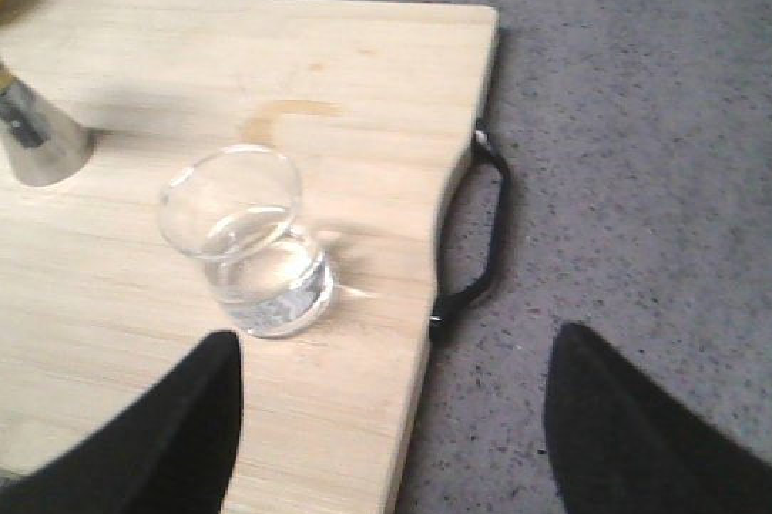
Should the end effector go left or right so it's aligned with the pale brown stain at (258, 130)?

Left.

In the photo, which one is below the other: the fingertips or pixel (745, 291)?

The fingertips.

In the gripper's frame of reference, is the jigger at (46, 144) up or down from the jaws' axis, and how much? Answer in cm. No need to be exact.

3 cm down.

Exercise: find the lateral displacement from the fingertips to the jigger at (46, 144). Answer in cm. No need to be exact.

17 cm left.

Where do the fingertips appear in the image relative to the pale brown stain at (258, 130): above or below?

Below.

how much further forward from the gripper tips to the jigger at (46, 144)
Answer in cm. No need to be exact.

Approximately 22 cm.

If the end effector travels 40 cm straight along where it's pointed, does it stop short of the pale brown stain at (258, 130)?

No.

